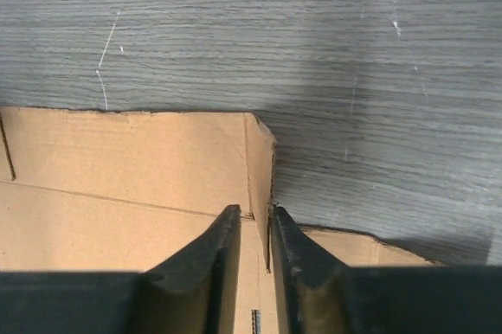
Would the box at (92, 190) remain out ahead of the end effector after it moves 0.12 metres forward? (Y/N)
N
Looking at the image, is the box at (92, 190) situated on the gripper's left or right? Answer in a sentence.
With respect to the fingers, the box at (92, 190) is located on the left.
